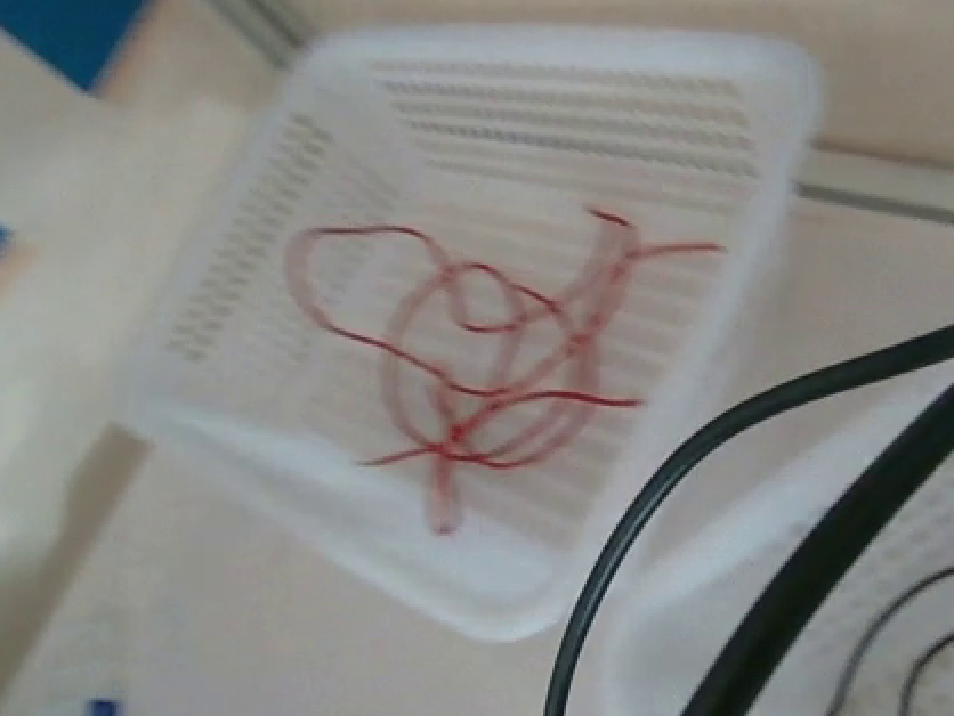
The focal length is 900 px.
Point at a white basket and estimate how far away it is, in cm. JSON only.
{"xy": [478, 137], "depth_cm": 52.1}
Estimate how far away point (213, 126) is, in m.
0.678
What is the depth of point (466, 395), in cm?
50.3
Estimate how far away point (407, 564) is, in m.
0.360
